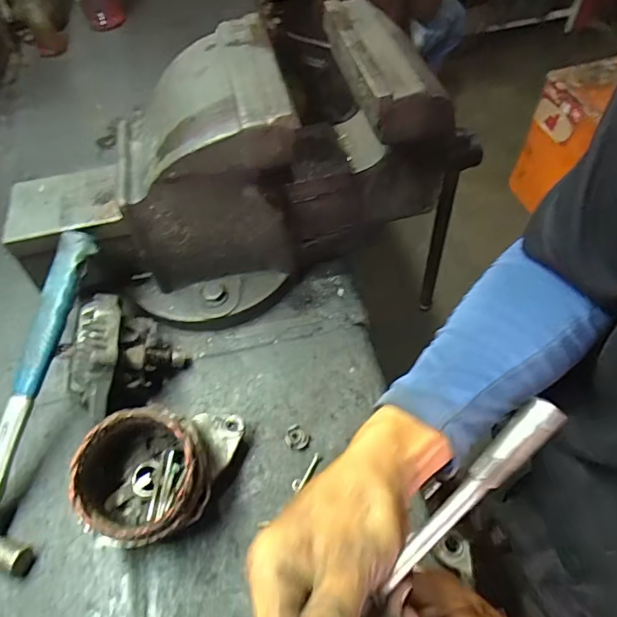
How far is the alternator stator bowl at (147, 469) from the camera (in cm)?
45.4
